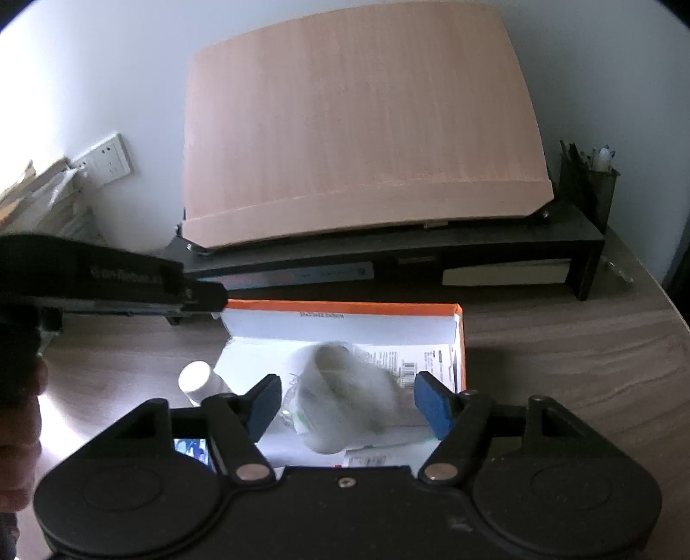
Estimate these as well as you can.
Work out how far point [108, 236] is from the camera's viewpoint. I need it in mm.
The camera is 559 mm from point [108, 236].

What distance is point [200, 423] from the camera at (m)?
Roughly 0.082 m from the viewpoint.

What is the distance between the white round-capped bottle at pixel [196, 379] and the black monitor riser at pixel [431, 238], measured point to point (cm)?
About 22.4 cm apart.

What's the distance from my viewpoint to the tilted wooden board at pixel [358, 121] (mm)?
It's roughly 286 mm from the lens.

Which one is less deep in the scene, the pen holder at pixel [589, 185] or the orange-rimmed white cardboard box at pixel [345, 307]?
The orange-rimmed white cardboard box, it seems.

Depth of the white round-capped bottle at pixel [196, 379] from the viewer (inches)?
Maybe 8.5 in.

